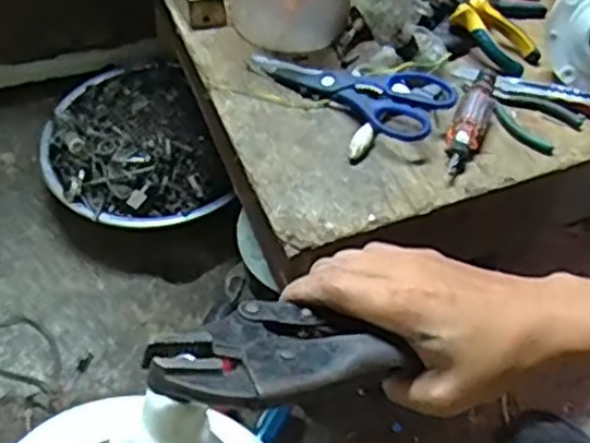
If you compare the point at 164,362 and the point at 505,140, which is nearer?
the point at 164,362

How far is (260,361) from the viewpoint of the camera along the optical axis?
34.4cm

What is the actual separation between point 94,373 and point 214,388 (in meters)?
0.611

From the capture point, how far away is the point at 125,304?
947 mm

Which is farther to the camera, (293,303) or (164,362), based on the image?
(293,303)

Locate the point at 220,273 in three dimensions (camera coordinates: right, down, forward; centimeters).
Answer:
(-9.6, 6.6, 98.6)

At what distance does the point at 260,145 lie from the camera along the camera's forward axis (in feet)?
2.197

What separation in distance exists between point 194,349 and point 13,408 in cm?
57.9

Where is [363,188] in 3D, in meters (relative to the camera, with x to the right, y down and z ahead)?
(0.060, -0.029, 0.644)

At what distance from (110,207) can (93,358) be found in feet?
0.586

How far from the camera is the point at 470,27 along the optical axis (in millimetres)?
742

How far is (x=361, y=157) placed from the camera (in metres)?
0.657

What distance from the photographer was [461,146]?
2.137 ft

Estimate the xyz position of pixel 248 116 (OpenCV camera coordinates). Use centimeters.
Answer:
(-4.4, -9.9, 69.1)

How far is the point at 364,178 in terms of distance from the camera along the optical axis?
651 millimetres

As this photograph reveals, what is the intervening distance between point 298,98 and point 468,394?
40.1 cm

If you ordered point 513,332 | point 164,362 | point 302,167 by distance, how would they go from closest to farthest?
1. point 164,362
2. point 513,332
3. point 302,167

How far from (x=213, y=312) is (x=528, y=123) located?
0.424 meters

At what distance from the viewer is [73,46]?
1.118m

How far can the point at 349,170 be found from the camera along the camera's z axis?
655 mm

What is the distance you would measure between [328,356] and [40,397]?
23.12 inches

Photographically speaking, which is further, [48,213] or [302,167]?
[48,213]

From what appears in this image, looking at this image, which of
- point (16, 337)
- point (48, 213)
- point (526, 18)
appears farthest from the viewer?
point (48, 213)
